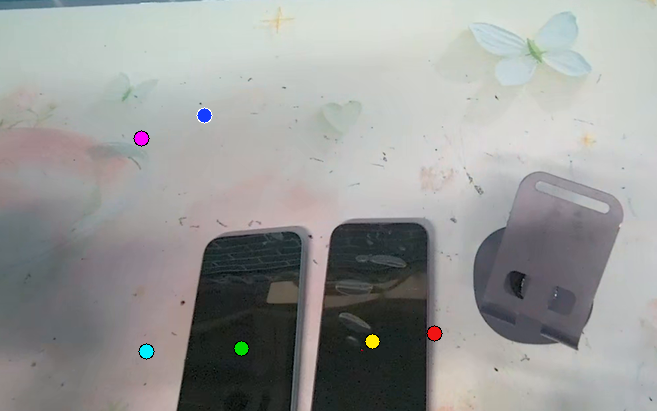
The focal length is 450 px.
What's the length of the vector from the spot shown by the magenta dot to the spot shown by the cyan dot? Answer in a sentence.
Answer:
From the spot shown by the magenta dot to the spot shown by the cyan dot it is 17.7 cm.
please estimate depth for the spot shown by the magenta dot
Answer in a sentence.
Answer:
The distance from the camera to the spot shown by the magenta dot comes out to 42.9 cm.
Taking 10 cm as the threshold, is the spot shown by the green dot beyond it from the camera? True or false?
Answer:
True
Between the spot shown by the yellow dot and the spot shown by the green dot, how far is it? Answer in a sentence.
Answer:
Measured in 3D, the distance from the spot shown by the green dot to the spot shown by the yellow dot is 8.5 cm.
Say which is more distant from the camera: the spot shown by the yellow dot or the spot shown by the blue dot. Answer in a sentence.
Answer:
Of the spot shown by the yellow dot and the spot shown by the blue dot, the one with the larger depth is the spot shown by the blue dot.
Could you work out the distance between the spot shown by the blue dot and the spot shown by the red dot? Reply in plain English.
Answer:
Straight-line distance, the spot shown by the blue dot to the spot shown by the red dot: 27.0 cm.
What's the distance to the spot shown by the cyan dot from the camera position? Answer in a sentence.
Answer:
The depth of the spot shown by the cyan dot is 33.3 cm.
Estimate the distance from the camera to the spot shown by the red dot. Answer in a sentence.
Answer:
The distance between the lens and the spot shown by the red dot is 29.3 cm.
